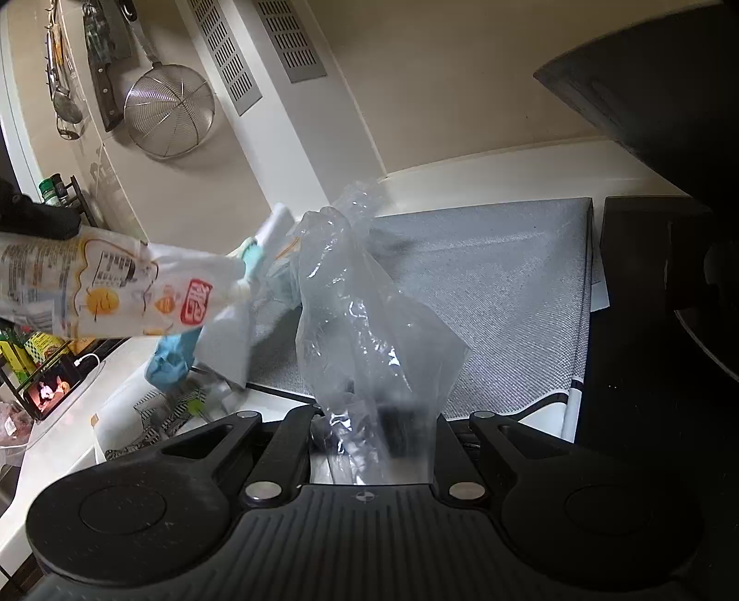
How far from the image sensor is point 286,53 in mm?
406

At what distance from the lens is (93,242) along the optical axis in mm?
151

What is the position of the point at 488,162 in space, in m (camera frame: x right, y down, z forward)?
(0.168, -0.207, 0.434)

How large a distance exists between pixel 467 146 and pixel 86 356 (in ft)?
2.733

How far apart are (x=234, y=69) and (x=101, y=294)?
0.449 m

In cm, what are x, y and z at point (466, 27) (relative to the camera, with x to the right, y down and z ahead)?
(12.8, -36.9, 32.7)

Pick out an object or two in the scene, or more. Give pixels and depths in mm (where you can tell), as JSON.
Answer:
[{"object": "knife", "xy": [104, 79]}, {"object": "black stove", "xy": [647, 324], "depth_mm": 146}, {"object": "wire strainer", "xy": [169, 111]}, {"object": "clear plastic bag", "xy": [360, 315]}]

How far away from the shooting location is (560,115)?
0.338 metres

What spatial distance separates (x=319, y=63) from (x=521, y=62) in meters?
0.309

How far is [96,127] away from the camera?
34.0 centimetres

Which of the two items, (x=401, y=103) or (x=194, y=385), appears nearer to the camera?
(x=194, y=385)

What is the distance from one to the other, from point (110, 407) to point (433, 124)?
579 mm

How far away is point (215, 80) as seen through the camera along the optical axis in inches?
17.71

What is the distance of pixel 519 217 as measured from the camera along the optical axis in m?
0.316

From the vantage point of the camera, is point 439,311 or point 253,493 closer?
point 253,493

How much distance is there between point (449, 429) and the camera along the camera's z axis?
8.4 centimetres

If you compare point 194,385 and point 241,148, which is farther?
point 241,148

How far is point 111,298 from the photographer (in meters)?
0.167
